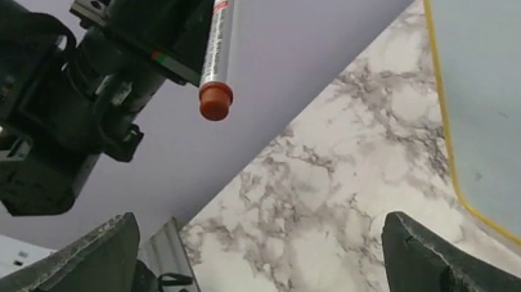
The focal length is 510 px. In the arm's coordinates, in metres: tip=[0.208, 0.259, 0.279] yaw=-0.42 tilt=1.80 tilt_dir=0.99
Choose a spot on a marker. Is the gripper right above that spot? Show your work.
Marker: pixel (215, 84)
Spot straight below the gripper: below the picture
Error right in the picture ≈ 0.010 m
Error up in the picture ≈ 0.023 m
Picture right, in the arm's axes = (cos(yaw), sin(yaw)) = (cos(-0.42), sin(-0.42)) = (0.913, -0.408)
Picture up, in the arm's axes = (-sin(yaw), cos(yaw)) = (0.408, 0.913)
Move = error right × picture right + error up × picture up = 0.010 × (0.913, -0.408) + 0.023 × (0.408, 0.913) = (0.019, 0.017) m
Target = tip + move = (0.208, 0.259) + (0.019, 0.017) = (0.227, 0.276) m
Distance to move = √(0.019² + 0.017²) = 0.025 m
Lined up (within 0.02 m)? 0.025 ≥ 0.02, so no
